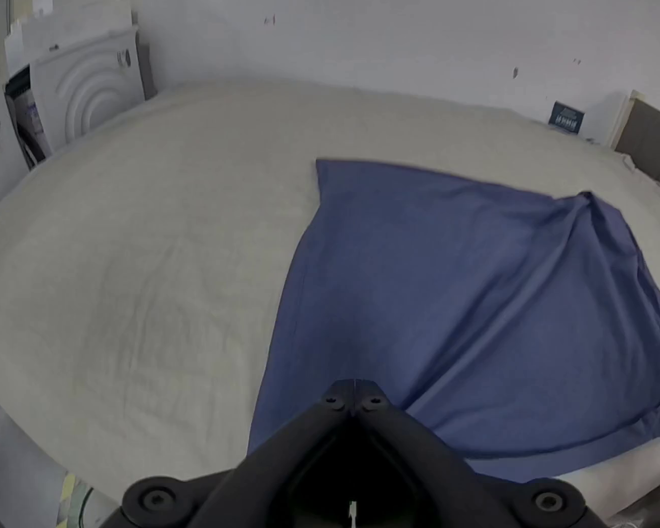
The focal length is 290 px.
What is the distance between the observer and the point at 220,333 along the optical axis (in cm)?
24.6

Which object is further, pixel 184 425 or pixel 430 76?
pixel 430 76

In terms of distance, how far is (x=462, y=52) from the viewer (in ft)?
2.641

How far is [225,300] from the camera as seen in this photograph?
0.270 meters

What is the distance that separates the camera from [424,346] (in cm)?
24.0

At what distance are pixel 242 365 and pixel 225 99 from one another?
818 mm

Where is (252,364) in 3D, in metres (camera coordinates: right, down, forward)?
(-0.066, 0.084, 0.228)

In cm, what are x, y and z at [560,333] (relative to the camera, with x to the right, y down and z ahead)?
(25.0, 7.9, 23.9)

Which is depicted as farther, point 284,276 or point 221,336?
point 284,276

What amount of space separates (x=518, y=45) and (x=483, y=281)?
110.7cm

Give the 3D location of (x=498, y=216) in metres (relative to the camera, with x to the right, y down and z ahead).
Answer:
(0.243, -0.069, 0.363)

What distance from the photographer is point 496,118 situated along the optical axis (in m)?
0.768

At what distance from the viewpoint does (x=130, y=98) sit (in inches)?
35.51

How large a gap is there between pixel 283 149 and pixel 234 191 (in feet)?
0.478

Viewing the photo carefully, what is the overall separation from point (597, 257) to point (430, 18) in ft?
3.251

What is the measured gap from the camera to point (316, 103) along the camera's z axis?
70.4cm

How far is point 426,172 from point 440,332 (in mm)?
294

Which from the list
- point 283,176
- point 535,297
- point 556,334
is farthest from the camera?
point 283,176

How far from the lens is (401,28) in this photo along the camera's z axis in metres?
0.791

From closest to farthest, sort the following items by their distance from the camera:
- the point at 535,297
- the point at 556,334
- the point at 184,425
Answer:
the point at 184,425 → the point at 556,334 → the point at 535,297

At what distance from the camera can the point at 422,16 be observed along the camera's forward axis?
0.742 meters

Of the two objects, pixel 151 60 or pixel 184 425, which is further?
pixel 151 60

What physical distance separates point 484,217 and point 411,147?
0.229 metres
